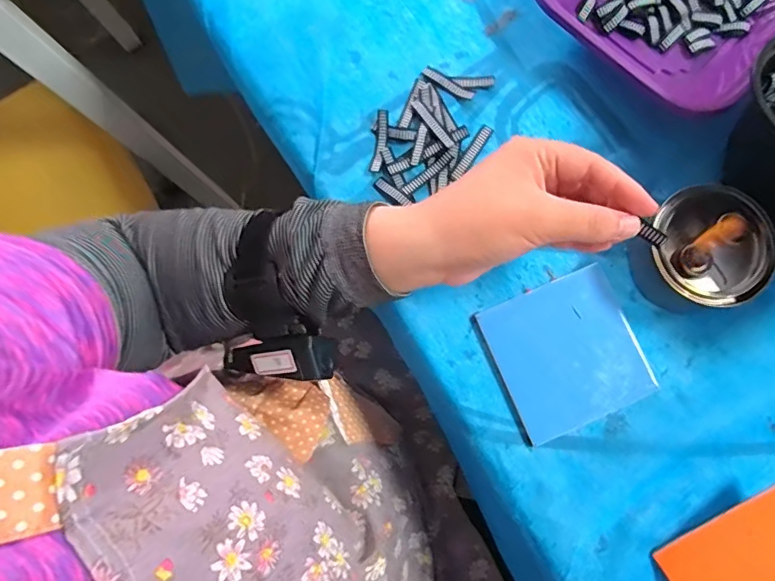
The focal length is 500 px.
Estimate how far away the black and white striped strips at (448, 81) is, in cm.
39.4
